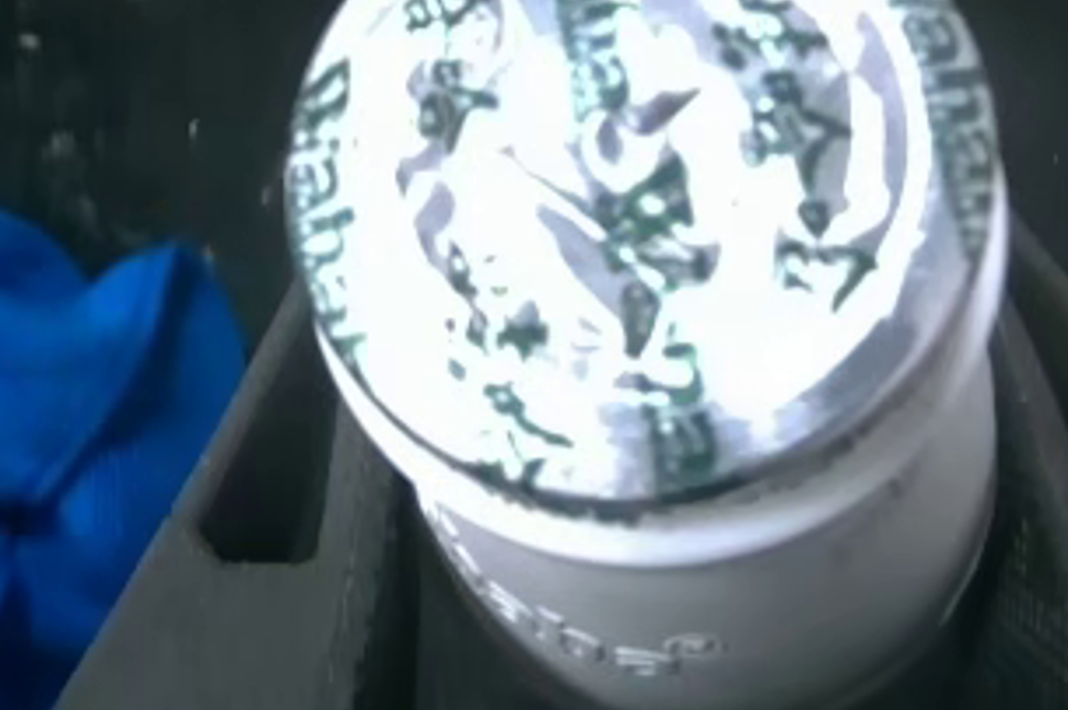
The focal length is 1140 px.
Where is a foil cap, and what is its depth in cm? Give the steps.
Position in the image: (646, 162)
Edges: (309, 281), (980, 67)
Size in pixels = sqrt((980 - 309)**2 + (281 - 67)**2) = 704 px
Real size ~ 4.1 cm
Distance from the camera = focal length * real size / size in pixels = 1140 * 4.1 / 704 = 6.6 cm
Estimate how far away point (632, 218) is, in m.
0.063
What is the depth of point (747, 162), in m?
0.064
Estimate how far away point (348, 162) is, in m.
0.068
